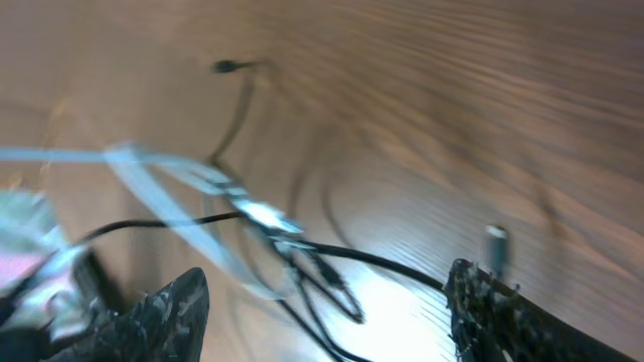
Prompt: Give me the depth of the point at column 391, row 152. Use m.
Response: 0.27 m.

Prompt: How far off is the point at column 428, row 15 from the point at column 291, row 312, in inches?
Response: 11 in.

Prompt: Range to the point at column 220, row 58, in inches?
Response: 16 in.

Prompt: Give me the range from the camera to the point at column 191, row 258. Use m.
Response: 0.41 m.

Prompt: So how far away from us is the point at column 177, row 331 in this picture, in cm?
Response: 7 cm.

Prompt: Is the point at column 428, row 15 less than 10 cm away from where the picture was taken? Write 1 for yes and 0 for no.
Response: 0

